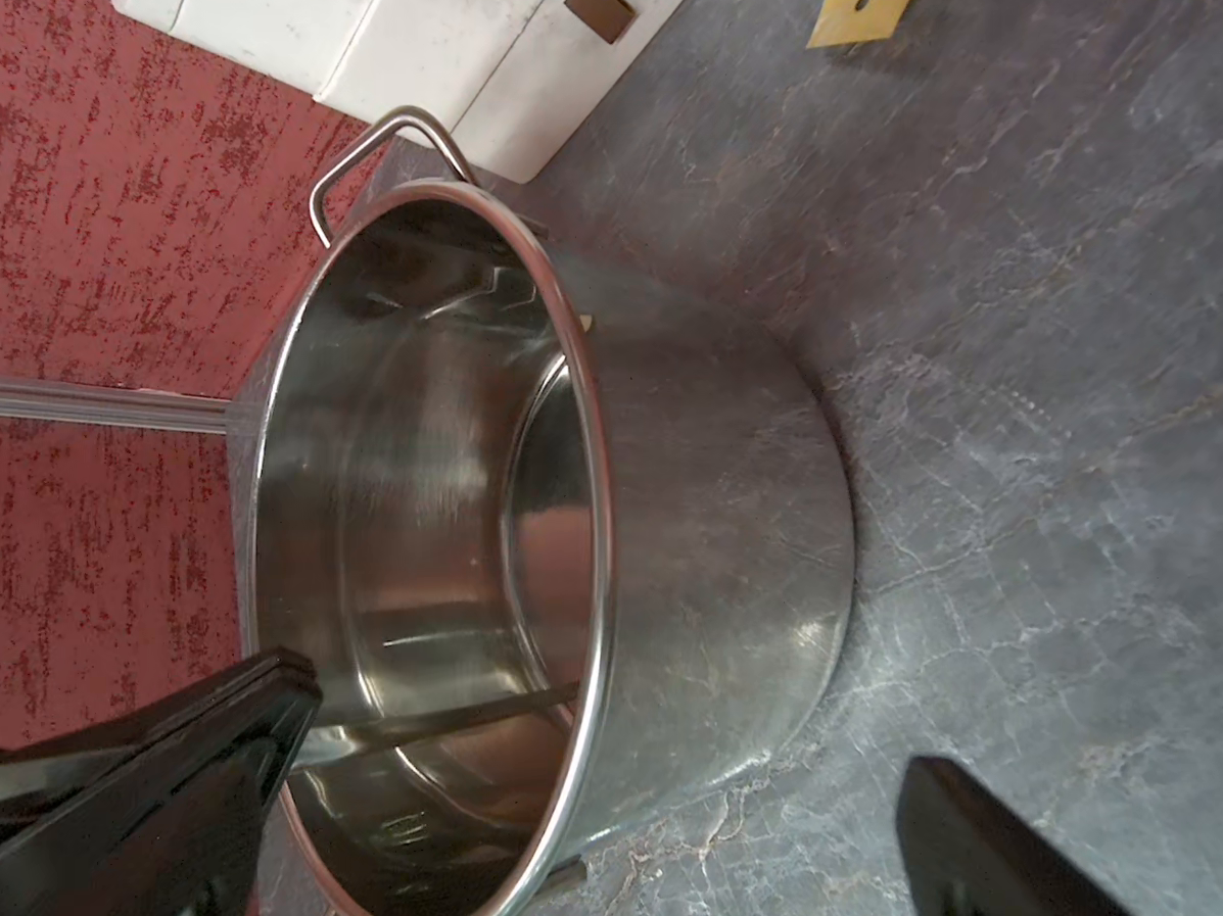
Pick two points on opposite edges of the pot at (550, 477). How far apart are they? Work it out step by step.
Real span ≈ 29.1 cm
Edge pixels: (249, 563), (848, 605)
Span in pixels = √((848 − 249)² + (605 − 563)²) = 600 px
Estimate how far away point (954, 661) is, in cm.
26.7
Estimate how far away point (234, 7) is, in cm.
33.7
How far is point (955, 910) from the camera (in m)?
0.082
